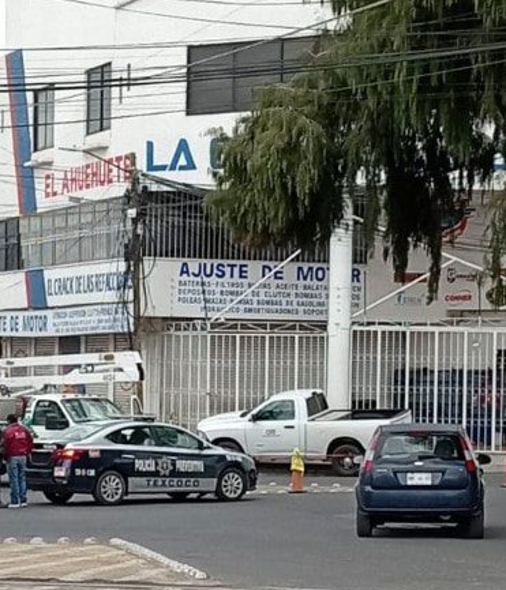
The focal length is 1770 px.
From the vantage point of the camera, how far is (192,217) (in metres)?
47.8

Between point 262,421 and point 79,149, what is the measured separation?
14538 millimetres

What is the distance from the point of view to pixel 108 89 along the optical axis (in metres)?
49.5

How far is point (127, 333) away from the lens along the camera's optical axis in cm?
4626

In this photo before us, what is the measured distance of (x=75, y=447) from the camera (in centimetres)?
2940

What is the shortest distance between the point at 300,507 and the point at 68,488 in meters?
3.89

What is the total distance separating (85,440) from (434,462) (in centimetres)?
863

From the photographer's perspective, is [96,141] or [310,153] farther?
[96,141]

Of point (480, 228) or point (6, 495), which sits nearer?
point (6, 495)

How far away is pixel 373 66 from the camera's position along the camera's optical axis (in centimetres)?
2303

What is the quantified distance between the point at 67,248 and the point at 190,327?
6.06 meters

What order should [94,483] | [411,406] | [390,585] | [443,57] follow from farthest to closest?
1. [411,406]
2. [94,483]
3. [443,57]
4. [390,585]

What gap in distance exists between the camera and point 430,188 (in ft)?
83.3

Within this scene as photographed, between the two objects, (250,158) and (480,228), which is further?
(480,228)

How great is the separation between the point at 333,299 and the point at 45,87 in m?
14.7

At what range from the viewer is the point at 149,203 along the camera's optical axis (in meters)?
47.0

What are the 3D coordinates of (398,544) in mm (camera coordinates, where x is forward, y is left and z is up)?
(21586, -1778, -3043)

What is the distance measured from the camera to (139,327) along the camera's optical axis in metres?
45.9

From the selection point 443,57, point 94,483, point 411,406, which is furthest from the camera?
point 411,406

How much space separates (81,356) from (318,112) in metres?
19.3

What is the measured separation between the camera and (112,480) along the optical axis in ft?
96.9

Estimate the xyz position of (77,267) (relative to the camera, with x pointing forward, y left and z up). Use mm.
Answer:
(49381, 4928, 764)

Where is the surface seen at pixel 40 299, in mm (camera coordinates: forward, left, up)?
(51861, 6260, -120)
